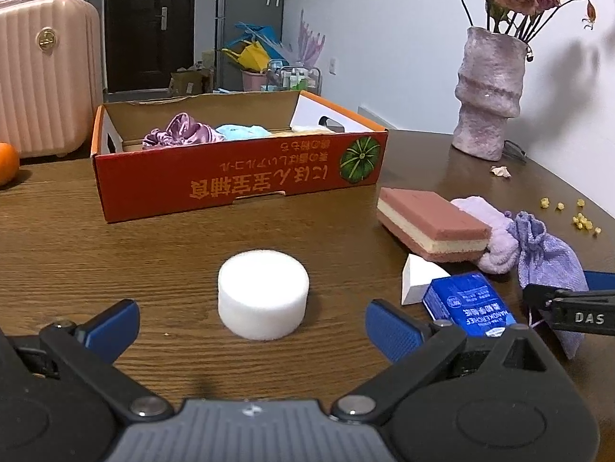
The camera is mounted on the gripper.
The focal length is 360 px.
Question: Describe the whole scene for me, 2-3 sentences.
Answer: A gripper with blue pads reaches over a dark wooden table with a white cylinder near the middle. Behind it is an open red box with fabric inside, and to the right are a layered sponge-like block, a small blue packet, purple cloth items and a vase of flowers. A pink suitcase and an orange fruit are at the left, with a doorway and some clutter in the background.

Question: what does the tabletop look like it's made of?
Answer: Dark brown wood, or a wood-look laminate

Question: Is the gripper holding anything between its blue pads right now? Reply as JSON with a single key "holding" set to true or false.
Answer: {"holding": false}

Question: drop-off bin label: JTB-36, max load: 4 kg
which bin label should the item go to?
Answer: JTB-36

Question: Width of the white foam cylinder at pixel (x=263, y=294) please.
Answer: Around 5.6 centimeters.

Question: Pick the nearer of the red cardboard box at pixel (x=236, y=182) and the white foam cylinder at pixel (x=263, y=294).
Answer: The white foam cylinder.

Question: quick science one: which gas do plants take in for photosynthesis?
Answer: Carbon dioxide

